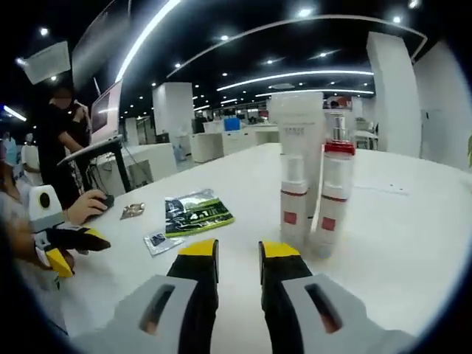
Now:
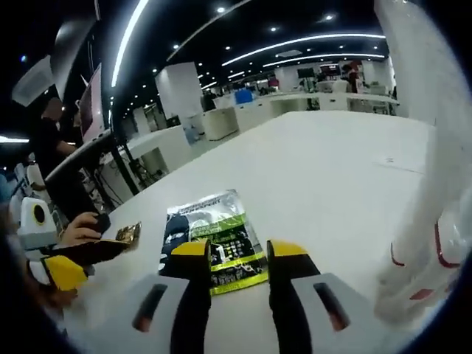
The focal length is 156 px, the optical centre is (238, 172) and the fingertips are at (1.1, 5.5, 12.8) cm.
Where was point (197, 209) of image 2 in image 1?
[189, 197]
